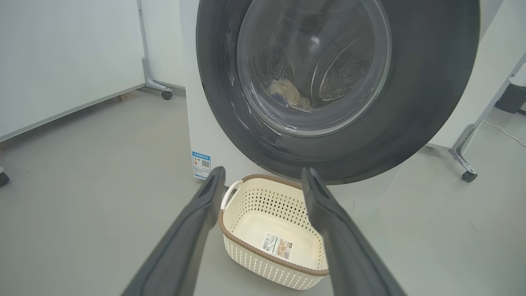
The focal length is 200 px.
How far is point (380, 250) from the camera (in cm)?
57.9
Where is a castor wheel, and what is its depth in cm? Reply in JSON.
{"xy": [468, 177], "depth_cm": 92.7}
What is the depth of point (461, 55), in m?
0.24
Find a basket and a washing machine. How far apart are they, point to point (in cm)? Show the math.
Basket: pixel (269, 232), depth ≈ 59.0 cm
Washing machine: pixel (309, 101), depth ≈ 53.7 cm
Gap across the image ≈ 39.2 cm
Depth gap = 59.0 - 53.7 = 5.3 cm
Straight-line distance = √(gap across the image² + depth gap²) = √(39.2² + 5.3²) = 39.6 cm
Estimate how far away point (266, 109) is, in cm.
52.0
